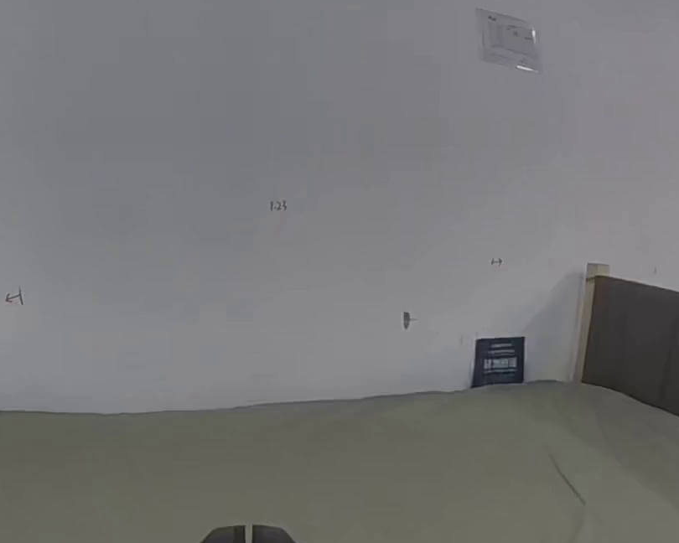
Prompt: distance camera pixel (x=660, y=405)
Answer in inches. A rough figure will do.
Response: 39in

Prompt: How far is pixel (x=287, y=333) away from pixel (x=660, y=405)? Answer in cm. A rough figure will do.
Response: 96cm

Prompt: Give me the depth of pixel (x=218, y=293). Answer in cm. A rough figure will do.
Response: 108cm

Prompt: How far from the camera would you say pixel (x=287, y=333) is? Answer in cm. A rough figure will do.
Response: 113cm

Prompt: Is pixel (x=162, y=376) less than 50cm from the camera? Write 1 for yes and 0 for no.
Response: 0

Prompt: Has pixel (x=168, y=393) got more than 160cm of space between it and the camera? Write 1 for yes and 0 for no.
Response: 0

